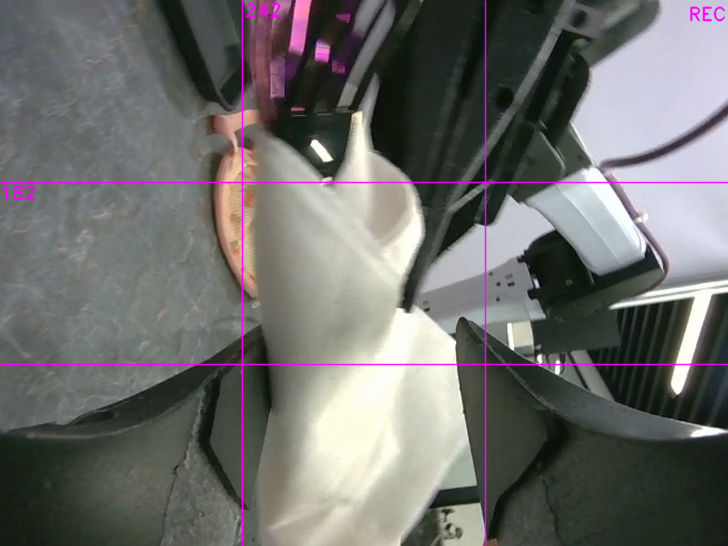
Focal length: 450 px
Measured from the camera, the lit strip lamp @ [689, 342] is 3.193 meters away.
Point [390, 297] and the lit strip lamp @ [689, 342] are 3.863 meters apart.
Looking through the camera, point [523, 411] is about 0.085 meters away.
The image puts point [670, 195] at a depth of 0.813 meters.
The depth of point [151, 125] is 0.366 meters.
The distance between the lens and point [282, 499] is 0.142 meters.
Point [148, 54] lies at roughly 0.379 meters from the camera.
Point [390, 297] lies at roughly 0.134 meters from the camera.
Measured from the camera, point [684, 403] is 3.406 meters away.
